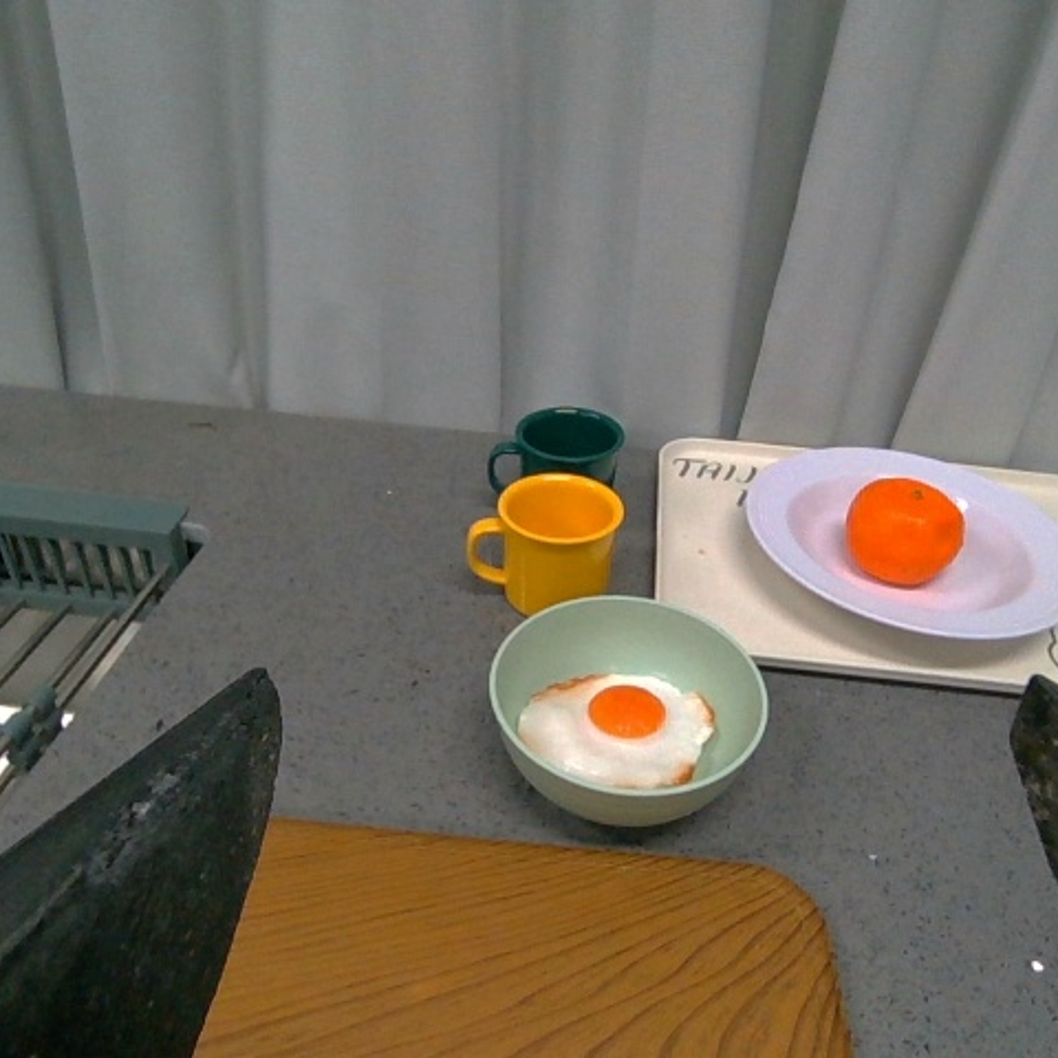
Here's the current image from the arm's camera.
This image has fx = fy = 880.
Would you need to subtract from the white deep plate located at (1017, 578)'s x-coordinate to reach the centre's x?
Yes
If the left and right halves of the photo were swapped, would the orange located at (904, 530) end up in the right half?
No
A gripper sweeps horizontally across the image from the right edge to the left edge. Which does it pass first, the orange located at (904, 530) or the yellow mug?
The orange
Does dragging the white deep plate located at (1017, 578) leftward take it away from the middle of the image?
No
